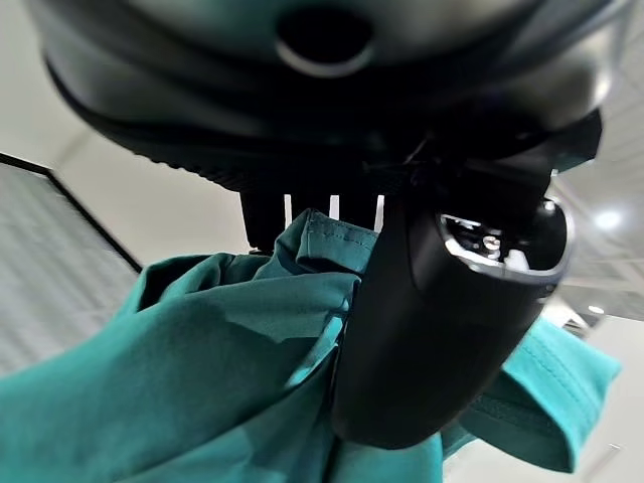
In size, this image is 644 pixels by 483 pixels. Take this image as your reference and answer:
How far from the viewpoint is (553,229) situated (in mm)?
65

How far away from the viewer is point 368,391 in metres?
0.08

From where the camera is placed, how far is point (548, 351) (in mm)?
104

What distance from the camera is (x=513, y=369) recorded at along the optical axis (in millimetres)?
97

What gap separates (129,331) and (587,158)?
13.4 cm

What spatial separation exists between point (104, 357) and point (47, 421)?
0.070 feet

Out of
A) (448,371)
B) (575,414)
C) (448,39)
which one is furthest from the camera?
(575,414)

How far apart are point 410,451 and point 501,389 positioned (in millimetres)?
36

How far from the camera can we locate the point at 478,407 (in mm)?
104

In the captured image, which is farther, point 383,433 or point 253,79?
point 383,433

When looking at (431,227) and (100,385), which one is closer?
(431,227)

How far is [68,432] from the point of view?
0.285 ft

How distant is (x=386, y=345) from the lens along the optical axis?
0.07 metres

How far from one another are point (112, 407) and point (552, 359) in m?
0.14

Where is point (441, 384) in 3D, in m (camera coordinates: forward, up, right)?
(0.073, -0.031, 0.025)

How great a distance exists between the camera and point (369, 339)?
0.08m

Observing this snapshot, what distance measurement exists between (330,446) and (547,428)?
0.07 meters

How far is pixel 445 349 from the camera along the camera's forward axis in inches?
2.69

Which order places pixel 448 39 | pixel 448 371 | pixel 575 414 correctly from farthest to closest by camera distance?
1. pixel 575 414
2. pixel 448 371
3. pixel 448 39

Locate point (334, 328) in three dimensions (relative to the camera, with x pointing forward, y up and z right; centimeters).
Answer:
(9.9, -2.4, -0.1)

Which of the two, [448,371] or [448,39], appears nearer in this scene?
[448,39]

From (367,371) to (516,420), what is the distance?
6.3 centimetres

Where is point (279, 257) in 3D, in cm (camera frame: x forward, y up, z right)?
(11.2, -0.1, -2.1)
